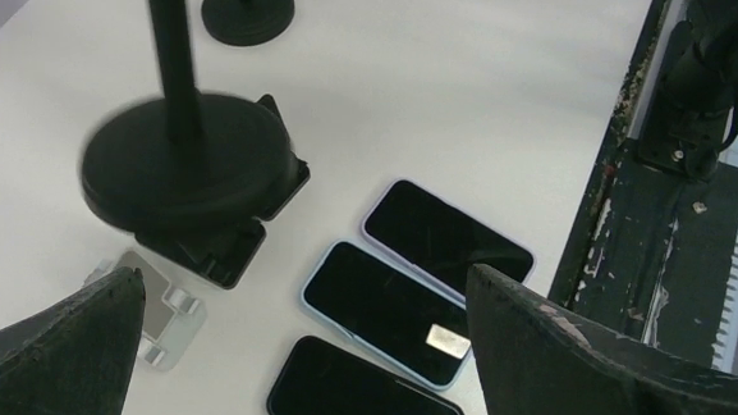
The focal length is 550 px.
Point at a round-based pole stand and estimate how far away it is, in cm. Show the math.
Location: (250, 9)
Endpoints: (201, 12), (293, 14)
Size in pixels = √((293 - 201)² + (14 - 12)²) = 92 px
True size ≈ 11.1 cm
Distance = focal length × true size / size in pixels = 550 × 11.1 / 92 = 66.4 cm
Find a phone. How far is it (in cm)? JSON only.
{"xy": [339, 400], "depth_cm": 44.8}
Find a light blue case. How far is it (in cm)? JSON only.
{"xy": [321, 317], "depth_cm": 48.0}
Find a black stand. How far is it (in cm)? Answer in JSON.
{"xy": [193, 169], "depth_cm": 27.7}
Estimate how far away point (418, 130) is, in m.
0.574
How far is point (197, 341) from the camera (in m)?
0.488
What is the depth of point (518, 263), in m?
0.492
